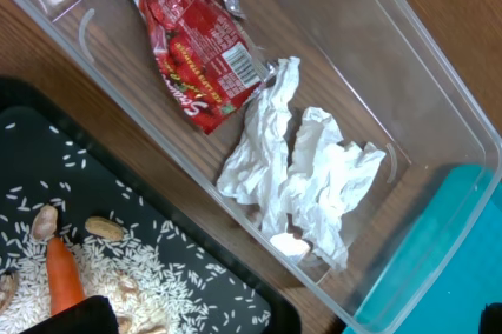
**Question:** Across and up/down, how far is the red wrapper from where the TCP is pointing (millimeters)?
**Answer:** 69 mm to the left and 31 mm up to line up with the red wrapper.

**Question:** What is the projected distance from the fingertips to the carrot at x=65, y=286 along the approach direction (millimeters)?
**Answer:** Close to 118 mm.

**Question:** How far do I need to slide sideways to line up with the carrot at x=65, y=286 (millimeters)?
**Answer:** Estimate: 149 mm to the left.

**Question:** Given the gripper's current pointing direction, how far ahead of the fingertips is the red wrapper (millimeters)?
**Answer:** Approximately 222 mm.

